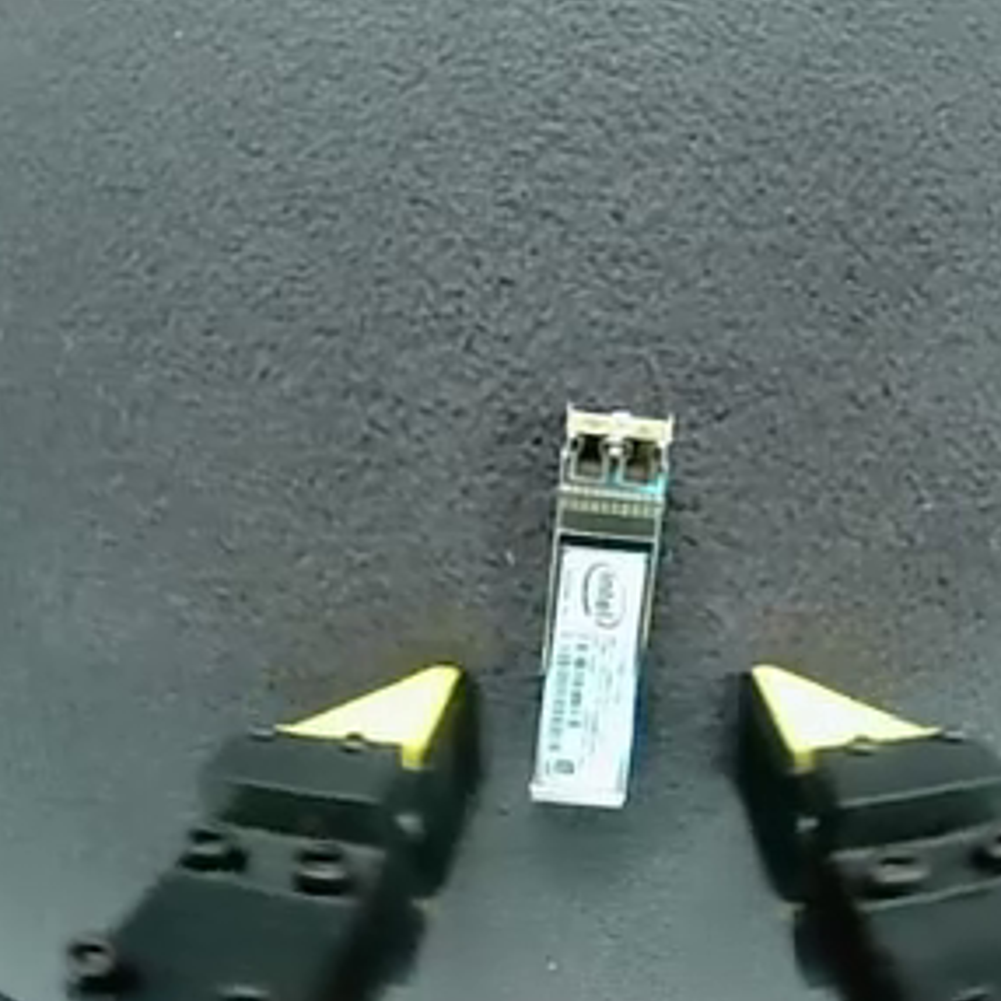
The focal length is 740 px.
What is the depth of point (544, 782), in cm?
9.5
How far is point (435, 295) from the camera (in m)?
0.103
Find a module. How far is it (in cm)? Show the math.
Position in the image: (614, 477)
Endpoints: (551, 604), (649, 615)
Size in the image = sqrt((649 - 551)^2 + (615 - 604)^2) = 99 px
Actual size: about 1.3 cm
Depth = focal length * actual size / size in the image = 740 * 1.3 / 99 = 9.7 cm
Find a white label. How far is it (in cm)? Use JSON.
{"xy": [582, 764], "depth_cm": 9.5}
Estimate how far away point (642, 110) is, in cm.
10.5
